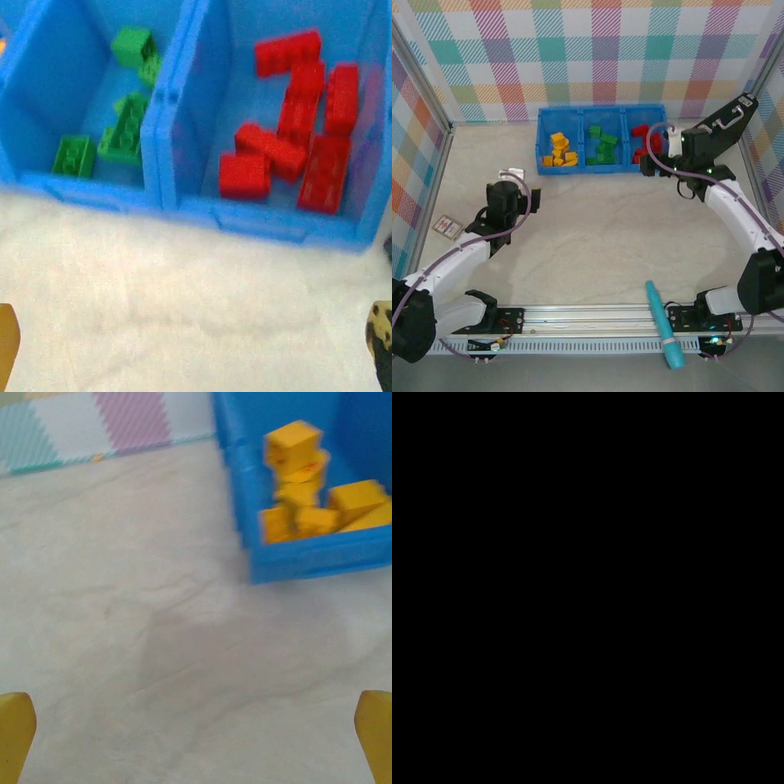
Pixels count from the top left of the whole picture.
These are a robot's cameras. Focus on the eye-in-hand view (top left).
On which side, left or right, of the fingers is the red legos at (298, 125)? right
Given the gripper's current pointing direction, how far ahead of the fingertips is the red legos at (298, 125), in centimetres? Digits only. 24.3
